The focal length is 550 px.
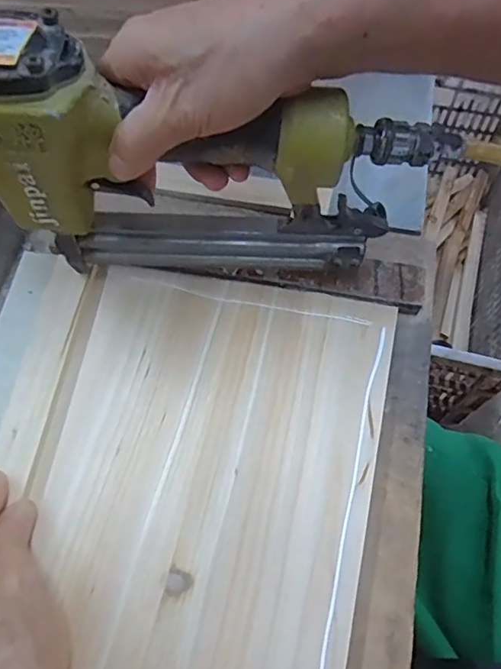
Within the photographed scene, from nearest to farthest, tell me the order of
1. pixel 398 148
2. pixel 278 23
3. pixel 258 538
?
pixel 278 23 → pixel 398 148 → pixel 258 538

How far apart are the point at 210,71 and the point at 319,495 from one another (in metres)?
0.24

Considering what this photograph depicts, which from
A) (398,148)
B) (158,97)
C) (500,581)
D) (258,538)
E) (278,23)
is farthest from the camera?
(500,581)

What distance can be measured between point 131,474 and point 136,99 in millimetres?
214

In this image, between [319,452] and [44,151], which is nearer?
[44,151]

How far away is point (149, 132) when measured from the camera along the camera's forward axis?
25.9cm

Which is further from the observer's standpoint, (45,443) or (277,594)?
(45,443)

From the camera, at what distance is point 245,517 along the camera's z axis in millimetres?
332

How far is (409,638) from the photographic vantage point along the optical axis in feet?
1.01

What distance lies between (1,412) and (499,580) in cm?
35.8

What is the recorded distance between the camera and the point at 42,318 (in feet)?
1.26

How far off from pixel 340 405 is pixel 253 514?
0.297 feet

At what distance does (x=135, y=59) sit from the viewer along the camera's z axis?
0.822 feet

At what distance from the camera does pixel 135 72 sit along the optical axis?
25.6 centimetres

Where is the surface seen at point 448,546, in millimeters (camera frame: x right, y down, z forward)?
(150, 161, 412)

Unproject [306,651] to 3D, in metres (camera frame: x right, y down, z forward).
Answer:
(0.031, 0.176, 0.300)

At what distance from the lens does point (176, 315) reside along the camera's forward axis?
395 millimetres

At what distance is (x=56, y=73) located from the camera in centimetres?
24.9

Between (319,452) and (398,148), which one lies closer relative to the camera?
(398,148)

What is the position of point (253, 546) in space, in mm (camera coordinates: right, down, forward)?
(2, 127, 325)

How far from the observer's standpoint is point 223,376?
0.37 meters

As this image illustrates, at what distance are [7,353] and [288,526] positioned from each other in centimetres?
22.0

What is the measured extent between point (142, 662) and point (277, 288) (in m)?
0.25
